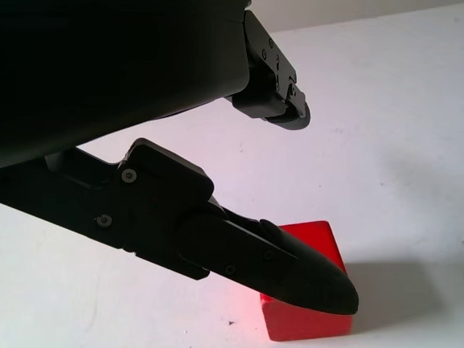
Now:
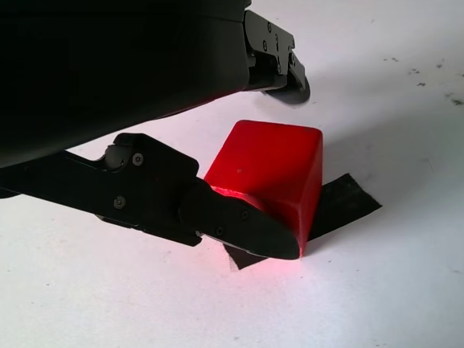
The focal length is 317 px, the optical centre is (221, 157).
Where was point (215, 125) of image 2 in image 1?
[449, 173]
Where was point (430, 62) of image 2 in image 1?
out of view
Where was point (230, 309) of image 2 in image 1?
out of view
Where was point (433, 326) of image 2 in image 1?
out of view
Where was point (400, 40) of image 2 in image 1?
out of view
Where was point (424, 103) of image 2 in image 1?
out of view
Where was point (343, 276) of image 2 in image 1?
out of view
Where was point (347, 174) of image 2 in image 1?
out of view
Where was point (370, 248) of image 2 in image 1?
out of view
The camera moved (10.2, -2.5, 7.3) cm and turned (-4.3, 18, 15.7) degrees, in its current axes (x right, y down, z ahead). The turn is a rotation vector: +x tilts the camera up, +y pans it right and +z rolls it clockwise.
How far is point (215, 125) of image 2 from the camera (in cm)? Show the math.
Same point in image 1: (449, 173)
Lens distortion: small
With the camera's turn undone = (449, 173) rotated by (4.3, -18, -15.7) degrees = (318, 108)
Parallax in x = 318 - 215 = 103 px
Pixels from centre = 318 - 221 = 97 px
Depth = (focal length * move right - pixels from centre * move ahead) / parallax = (317 * 10.2 - 97 * 7.3) / 103 = (3233.4 - 708.1) / 103 = 2525.3 / 103 = 24.5 cm
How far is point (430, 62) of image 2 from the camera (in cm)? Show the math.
Same point in image 1: out of view, so can't triangulate
Depth by eye ≈ 23.8 cm
